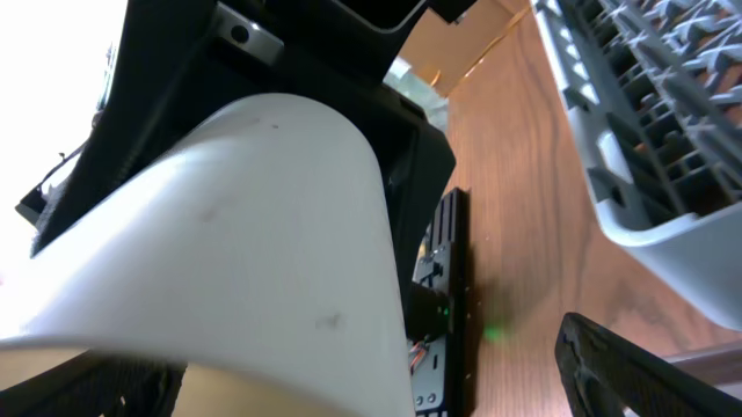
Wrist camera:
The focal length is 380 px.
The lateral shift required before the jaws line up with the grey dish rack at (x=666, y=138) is 242 mm to the right.
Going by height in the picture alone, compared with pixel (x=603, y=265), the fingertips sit lower.
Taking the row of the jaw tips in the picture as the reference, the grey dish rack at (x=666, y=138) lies above it.
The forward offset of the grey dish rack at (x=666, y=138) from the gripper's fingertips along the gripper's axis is 229 mm.
